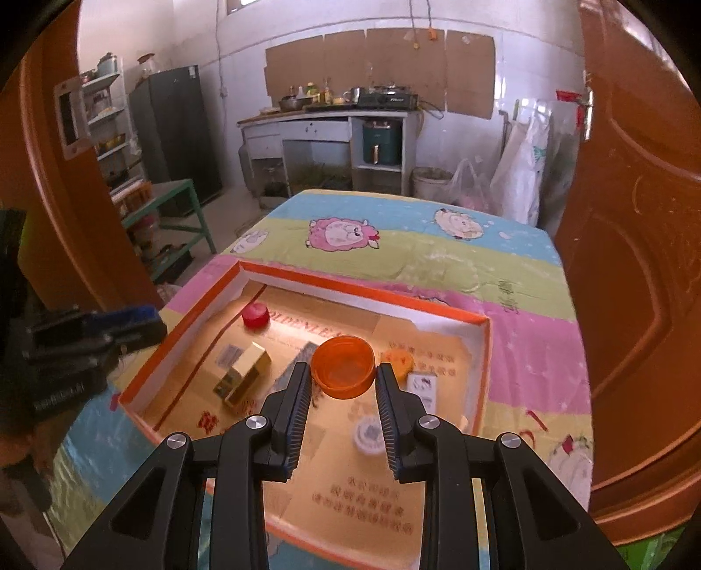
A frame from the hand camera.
Of pixel (137, 158) and pixel (286, 342), the one farther from the camera is pixel (137, 158).
The camera is separated from pixel (387, 90) by 118.7 centimetres.
The photo places pixel (466, 357) at a depth of 23.0 centimetres.
distance from pixel (387, 90) to pixel (466, 357) is roughly 157.4 centimetres
